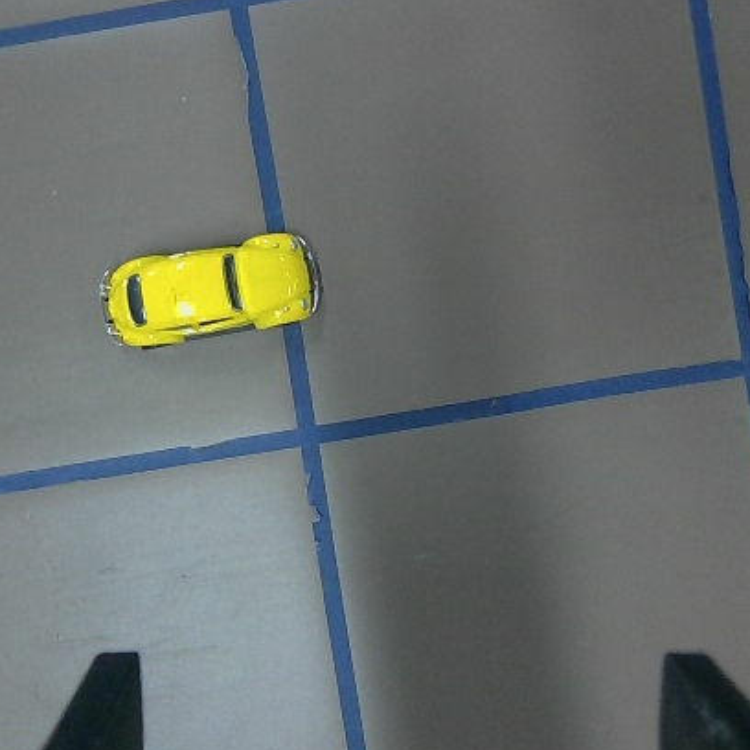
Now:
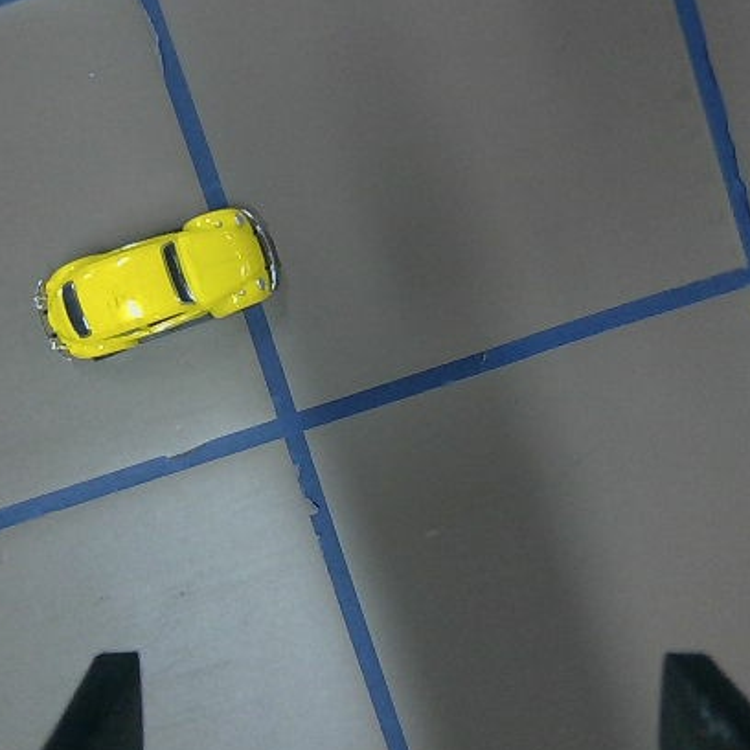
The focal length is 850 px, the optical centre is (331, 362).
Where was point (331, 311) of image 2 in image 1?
[362, 339]
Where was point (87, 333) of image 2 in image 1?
[142, 323]
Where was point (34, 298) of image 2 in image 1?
[99, 285]
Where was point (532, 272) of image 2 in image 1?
[547, 333]
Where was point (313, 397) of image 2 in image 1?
[333, 414]
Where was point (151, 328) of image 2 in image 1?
[201, 327]
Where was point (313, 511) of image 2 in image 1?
[315, 519]
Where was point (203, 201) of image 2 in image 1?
[263, 223]
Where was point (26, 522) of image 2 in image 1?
[53, 487]
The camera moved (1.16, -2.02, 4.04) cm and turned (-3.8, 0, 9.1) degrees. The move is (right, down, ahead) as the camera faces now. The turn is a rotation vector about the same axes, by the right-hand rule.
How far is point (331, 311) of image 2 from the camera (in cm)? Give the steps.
In image 1: (362, 339)
Lens distortion: small
With the camera's turn undone = (362, 339) rotated by (3.8, 0, -9.1) degrees = (354, 278)
Shift in y = 278 - 311 = -33 px
Pixels from centre = 278 - 362 = -84 px
Depth = (focal length × move down - pixels from centre × move ahead) / shift = (850 × (-2.02) - (-84) × 4.04) / (-33) = (-1717 - (-339.36)) / (-33) = -1377.64 / (-33) = 41.7 cm
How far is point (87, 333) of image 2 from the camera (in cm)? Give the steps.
In image 1: (142, 323)
Lens distortion: small
With the camera's turn undone = (142, 323) rotated by (3.8, 0, -9.1) degrees = (133, 297)
Shift in x = 133 - 87 = 46 px
Pixels from centre = 133 - 331 = -198 px
Depth = (focal length × move right - pixels from centre × move ahead) / shift = (850 × 1.16 - (-198) × 4.04) / 46 = (986 - (-799.92)) / 46 = 1785.92 / 46 = 38.8 cm
